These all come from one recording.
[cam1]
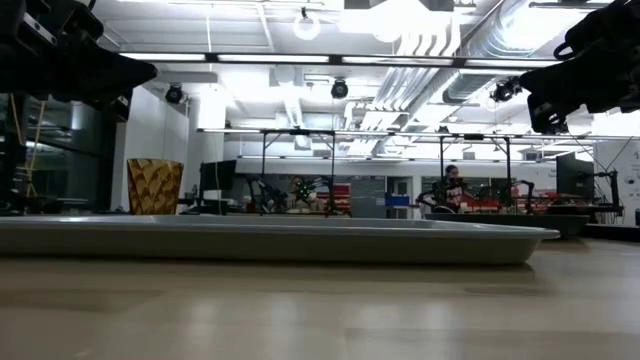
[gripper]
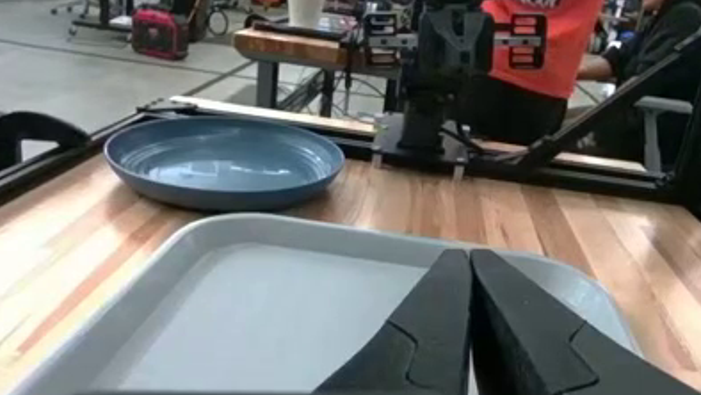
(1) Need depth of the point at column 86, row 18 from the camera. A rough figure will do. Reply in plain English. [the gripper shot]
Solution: About 557 cm from the camera.
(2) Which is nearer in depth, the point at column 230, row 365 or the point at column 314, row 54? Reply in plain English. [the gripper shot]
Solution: The point at column 230, row 365 is the nearer one.
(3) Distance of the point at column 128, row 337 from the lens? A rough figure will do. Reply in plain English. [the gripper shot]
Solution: Somewhere near 39 cm.
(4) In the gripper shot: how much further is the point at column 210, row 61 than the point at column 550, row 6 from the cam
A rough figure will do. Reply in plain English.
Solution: Around 393 cm deeper.
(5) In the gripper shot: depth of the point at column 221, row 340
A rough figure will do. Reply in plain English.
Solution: Approximately 40 cm.
